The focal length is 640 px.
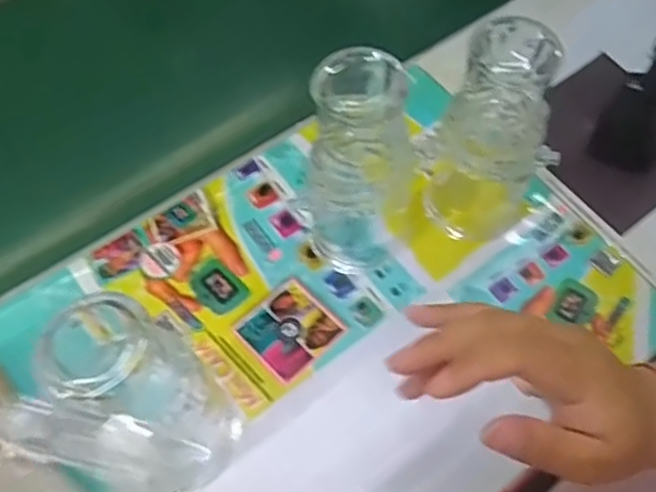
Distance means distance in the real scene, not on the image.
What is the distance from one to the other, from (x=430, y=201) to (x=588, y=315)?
5.90 inches

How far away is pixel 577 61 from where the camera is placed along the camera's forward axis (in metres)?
0.76

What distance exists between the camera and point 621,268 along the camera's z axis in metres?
0.48

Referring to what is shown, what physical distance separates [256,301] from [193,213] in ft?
0.30

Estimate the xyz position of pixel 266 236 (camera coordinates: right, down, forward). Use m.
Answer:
(-0.048, -0.007, 0.516)

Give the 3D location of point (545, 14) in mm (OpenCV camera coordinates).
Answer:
(264, -281, 764)

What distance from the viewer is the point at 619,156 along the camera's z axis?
53.7cm

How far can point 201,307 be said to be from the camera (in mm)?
488

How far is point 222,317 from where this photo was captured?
1.588 feet

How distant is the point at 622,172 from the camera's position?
0.55 metres

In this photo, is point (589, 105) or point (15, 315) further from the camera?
point (589, 105)

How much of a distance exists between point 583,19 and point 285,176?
1.428 feet

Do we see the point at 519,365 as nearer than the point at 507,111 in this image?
Yes

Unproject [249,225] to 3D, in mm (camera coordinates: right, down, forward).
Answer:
(-62, -16, 520)

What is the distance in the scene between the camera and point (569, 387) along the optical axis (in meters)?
0.27

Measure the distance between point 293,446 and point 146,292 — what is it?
0.16m

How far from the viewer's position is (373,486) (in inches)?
16.67

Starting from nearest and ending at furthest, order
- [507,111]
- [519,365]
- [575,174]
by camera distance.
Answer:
1. [519,365]
2. [507,111]
3. [575,174]

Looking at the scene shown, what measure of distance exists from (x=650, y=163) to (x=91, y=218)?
91.3cm

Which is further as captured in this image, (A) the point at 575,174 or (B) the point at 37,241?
(B) the point at 37,241

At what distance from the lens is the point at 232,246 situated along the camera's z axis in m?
0.51

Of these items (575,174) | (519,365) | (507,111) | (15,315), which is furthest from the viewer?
(575,174)

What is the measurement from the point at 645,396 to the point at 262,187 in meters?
0.34
